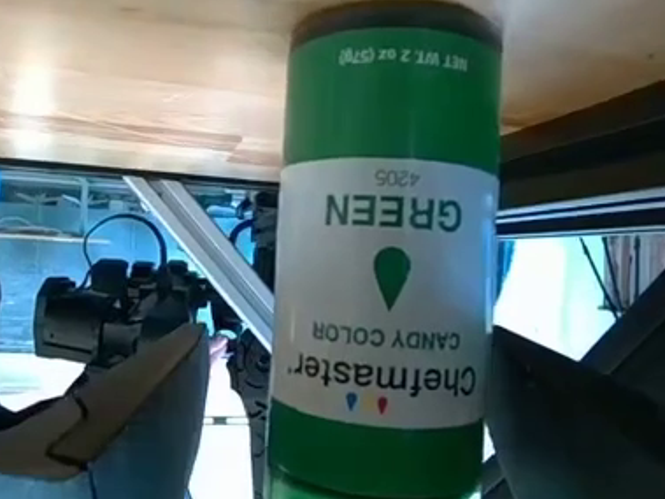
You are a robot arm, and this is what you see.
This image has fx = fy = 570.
1. Depth-wise, how much farther is pixel (583, 95) than pixel (211, 2)? Round it. Reply in plain English.
The camera's distance to pixel (583, 95) is greater than its distance to pixel (211, 2) by 3 centimeters.
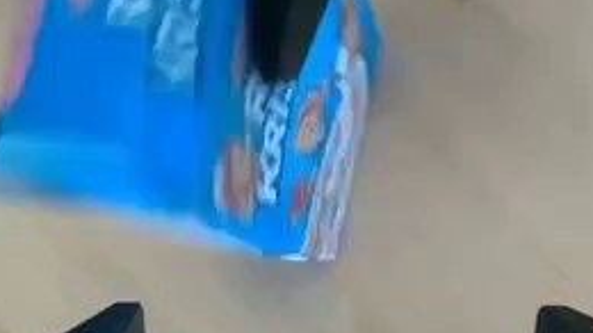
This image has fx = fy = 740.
2. Depth-wise, how much farther is pixel (491, 7) than pixel (256, 58)? Round it. Reply in plain English.
The camera's distance to pixel (491, 7) is greater than its distance to pixel (256, 58) by 10 centimeters.
